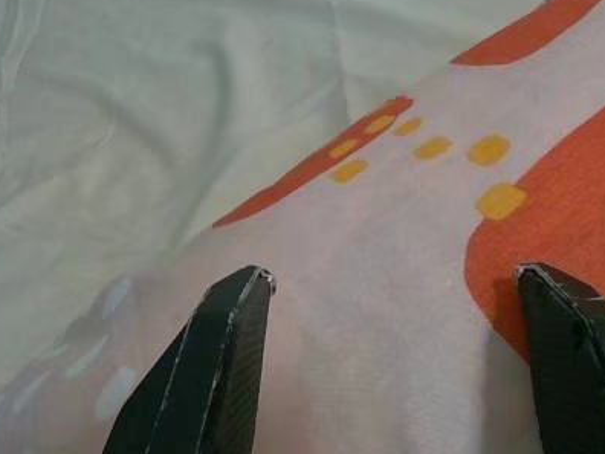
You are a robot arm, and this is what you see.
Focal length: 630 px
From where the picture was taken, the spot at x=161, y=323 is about fifteen centimetres away.
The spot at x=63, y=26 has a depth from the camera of fifty-three centimetres.
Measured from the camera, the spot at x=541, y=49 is fifteen centimetres away.
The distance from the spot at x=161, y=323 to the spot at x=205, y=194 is twenty-three centimetres.
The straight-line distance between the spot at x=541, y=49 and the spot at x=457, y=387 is nine centimetres.
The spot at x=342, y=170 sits sixteen centimetres from the camera.
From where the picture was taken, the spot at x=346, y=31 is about forty-two centimetres away.
